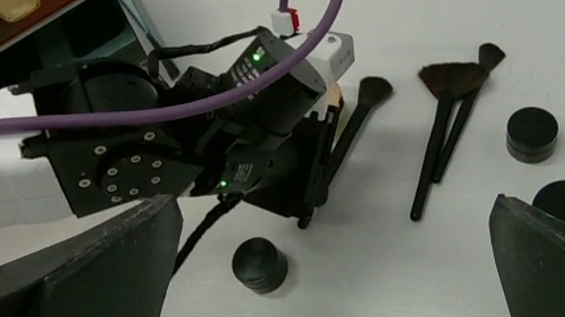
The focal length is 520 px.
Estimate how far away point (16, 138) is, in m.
0.265
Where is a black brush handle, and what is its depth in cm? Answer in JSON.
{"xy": [446, 99], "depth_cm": 54.3}
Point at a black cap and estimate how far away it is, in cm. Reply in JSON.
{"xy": [531, 128], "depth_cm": 47.8}
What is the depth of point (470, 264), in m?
0.458
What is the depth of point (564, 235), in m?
0.106
